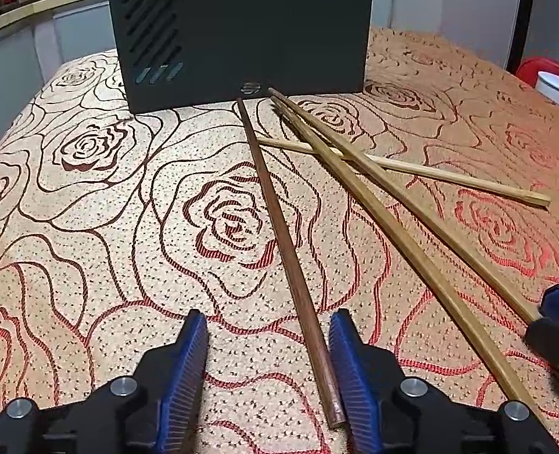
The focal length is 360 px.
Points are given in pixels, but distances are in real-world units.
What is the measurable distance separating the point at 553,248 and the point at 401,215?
9.8 centimetres

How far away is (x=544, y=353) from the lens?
0.111m

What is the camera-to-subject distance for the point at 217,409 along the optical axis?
4.17 inches

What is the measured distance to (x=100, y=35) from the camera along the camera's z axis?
90.2 centimetres

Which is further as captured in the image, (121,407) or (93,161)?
(93,161)

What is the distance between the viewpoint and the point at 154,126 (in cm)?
25.2

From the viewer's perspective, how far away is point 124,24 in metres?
0.220

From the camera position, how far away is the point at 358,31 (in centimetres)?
26.5

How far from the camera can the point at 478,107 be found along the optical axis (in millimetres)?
305

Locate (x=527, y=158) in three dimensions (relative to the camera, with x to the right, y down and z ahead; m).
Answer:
(0.202, -0.056, 0.236)

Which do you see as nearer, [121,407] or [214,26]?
[121,407]

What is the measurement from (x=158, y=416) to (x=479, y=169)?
0.237 meters

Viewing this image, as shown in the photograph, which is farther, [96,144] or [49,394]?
[96,144]

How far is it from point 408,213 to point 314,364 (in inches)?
3.94

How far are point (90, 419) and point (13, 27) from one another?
3.714 feet

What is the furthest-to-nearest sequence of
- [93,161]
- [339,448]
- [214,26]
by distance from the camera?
[214,26]
[93,161]
[339,448]

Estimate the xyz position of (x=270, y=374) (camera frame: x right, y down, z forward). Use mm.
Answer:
(-3, 51, 116)

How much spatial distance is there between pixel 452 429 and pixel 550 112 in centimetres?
44.0

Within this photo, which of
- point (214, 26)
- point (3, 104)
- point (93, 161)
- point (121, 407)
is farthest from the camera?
point (3, 104)

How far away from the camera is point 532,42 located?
1.630 m

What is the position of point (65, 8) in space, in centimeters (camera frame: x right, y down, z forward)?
(-64.9, -68.1, 80.9)

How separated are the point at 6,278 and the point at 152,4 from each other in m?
0.210

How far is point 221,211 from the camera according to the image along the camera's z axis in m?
0.180
